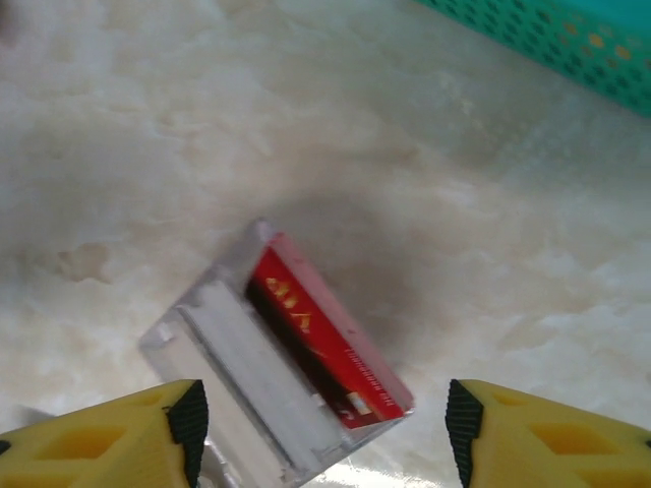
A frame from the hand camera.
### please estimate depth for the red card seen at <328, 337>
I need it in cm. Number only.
16.3

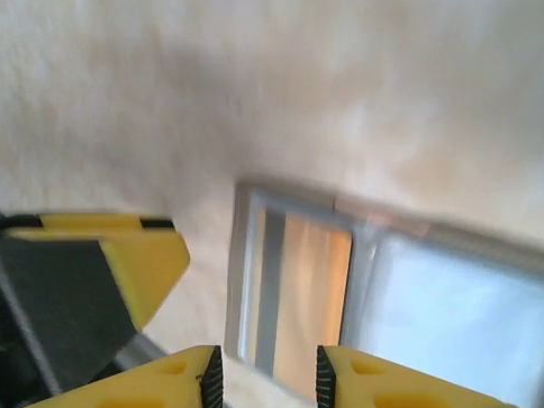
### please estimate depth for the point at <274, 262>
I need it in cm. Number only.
22.5

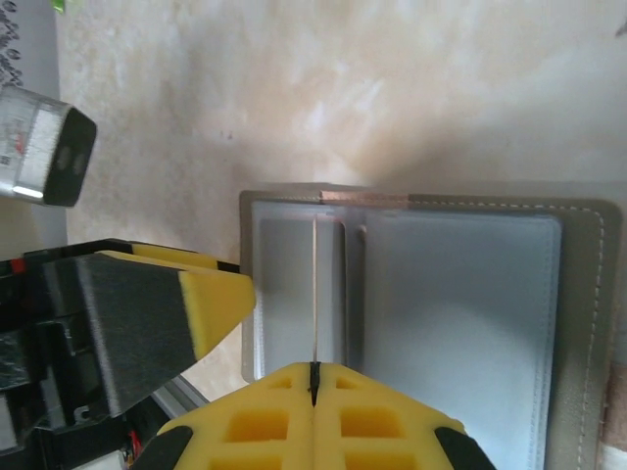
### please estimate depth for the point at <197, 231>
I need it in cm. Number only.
25.6

